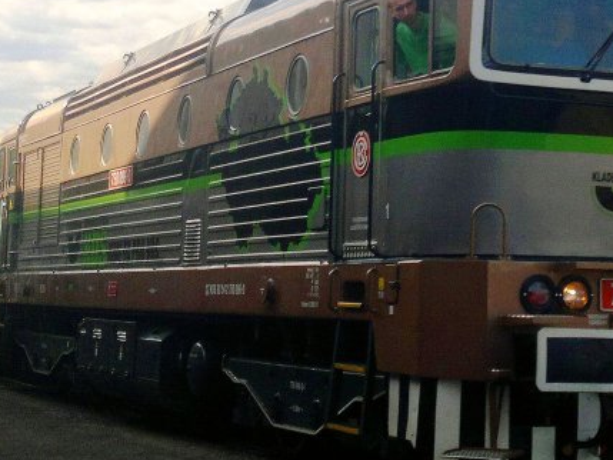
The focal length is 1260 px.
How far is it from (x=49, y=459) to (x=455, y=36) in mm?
5087

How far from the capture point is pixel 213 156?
35.5 feet

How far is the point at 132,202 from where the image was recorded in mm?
12720

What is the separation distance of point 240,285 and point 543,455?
3270 millimetres

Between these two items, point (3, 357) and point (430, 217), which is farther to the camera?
point (3, 357)

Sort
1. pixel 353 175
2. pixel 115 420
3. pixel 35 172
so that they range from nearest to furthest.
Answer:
pixel 353 175, pixel 115 420, pixel 35 172

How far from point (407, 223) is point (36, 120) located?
33.1 ft

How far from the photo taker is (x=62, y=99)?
1625 cm

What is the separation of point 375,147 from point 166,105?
4.32 m

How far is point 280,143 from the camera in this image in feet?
31.3

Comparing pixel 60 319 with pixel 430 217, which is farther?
pixel 60 319

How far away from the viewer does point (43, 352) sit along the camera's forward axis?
15680 millimetres

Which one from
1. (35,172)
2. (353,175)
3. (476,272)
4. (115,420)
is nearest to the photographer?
(476,272)

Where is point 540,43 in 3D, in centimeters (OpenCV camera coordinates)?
(138, -110, 732)

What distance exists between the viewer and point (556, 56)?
736cm

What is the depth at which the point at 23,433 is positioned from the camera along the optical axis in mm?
12012

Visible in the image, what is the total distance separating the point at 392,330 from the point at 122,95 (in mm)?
6626

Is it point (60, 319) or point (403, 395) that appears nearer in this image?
point (403, 395)

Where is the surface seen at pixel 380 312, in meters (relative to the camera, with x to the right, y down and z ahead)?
(0.46, 0.50, 7.81)

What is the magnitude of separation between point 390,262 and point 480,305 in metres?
0.92

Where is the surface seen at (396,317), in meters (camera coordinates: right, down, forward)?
(0.54, 0.53, 7.63)

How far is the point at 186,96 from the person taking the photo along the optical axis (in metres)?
11.5

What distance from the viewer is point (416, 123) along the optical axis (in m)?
7.70
